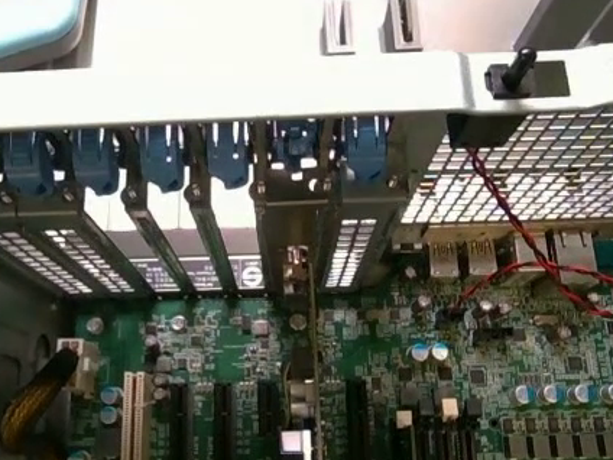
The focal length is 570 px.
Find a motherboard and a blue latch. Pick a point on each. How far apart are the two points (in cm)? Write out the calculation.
Motherboard: pixel (524, 427), depth ≈ 25.9 cm
Blue latch: pixel (97, 171), depth ≈ 17.0 cm
Gap in the image plane ≈ 19.7 cm
Depth gap = 25.9 - 17.0 = 8.9 cm
Straight-line distance = √(gap in the image plane² + depth gap²) = √(19.7² + 8.9²) = 21.6 cm
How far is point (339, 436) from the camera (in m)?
0.263
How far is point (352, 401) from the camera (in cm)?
26.1
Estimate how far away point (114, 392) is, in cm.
26.6
